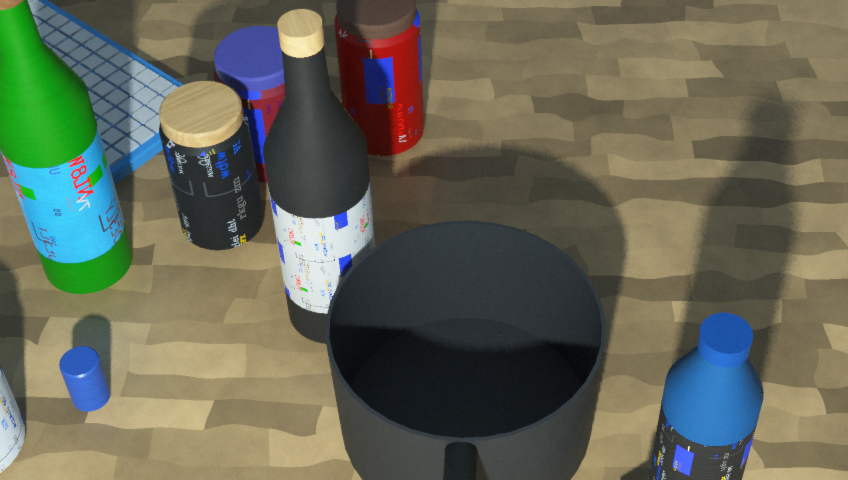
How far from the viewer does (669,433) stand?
0.838 metres

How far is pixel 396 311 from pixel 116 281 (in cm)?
25.1

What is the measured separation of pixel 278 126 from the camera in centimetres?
97.1

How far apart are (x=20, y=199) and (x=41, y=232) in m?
0.033

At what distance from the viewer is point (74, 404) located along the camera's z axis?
1074mm

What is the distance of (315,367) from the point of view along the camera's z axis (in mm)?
1098

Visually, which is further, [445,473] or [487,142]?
[487,142]

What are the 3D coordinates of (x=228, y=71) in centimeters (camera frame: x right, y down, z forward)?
(-16.4, -14.1, 115.0)

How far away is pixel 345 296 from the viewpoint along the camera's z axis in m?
1.016

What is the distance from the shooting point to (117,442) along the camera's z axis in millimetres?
1055

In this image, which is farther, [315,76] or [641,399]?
[641,399]

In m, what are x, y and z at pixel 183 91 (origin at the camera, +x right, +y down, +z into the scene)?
(-0.196, -0.121, 1.114)

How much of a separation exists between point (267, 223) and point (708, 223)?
385 millimetres

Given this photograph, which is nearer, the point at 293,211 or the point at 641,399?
the point at 293,211

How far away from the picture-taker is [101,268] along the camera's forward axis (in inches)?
44.93

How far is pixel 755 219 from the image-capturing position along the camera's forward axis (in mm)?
1191

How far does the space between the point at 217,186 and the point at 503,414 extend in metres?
0.298
